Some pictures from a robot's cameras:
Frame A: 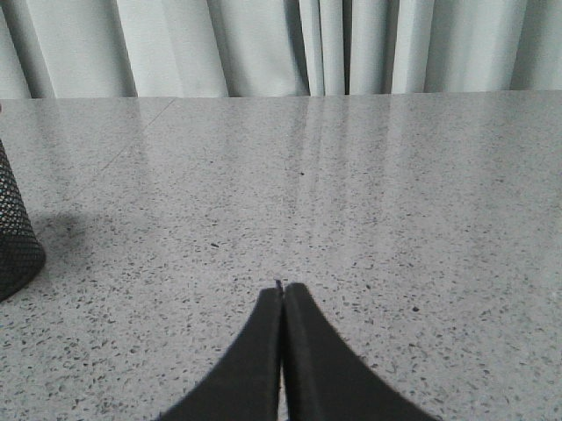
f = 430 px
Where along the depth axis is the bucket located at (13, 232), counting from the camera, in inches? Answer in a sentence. Seen from the camera, the bucket located at (13, 232) lies at a depth of 9.5 inches.
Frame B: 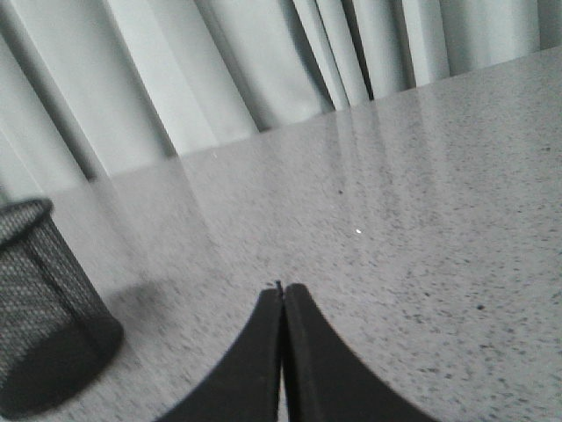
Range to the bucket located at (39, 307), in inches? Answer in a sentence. Relative to the camera, the bucket located at (39, 307) sits at a depth of 9.2 inches.
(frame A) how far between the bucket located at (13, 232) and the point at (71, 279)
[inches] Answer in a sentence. The distance separating the bucket located at (13, 232) and the point at (71, 279) is roughly 1.6 inches.
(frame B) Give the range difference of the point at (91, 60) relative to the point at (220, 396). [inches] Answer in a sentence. Along the optical axis, the point at (91, 60) lies beyond the point at (220, 396) by 21.1 inches.
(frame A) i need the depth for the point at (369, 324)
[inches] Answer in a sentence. The point at (369, 324) has a depth from the camera of 8.3 inches.
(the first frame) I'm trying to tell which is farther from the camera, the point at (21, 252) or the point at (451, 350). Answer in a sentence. Of the two, the point at (21, 252) and the point at (451, 350), the farther is the point at (21, 252).
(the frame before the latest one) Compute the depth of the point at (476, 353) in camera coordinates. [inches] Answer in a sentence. The distance from the camera to the point at (476, 353) is 7.7 inches.
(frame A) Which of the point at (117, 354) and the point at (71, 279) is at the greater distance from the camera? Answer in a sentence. Given the point at (117, 354) and the point at (71, 279), the farther one from the lens is the point at (71, 279).
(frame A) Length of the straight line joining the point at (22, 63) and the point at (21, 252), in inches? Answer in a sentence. In the real scene, the point at (22, 63) and the point at (21, 252) are separated by 19.2 inches, point to point.
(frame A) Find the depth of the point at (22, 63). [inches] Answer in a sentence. The estimated depth of the point at (22, 63) from the camera is 24.3 inches.
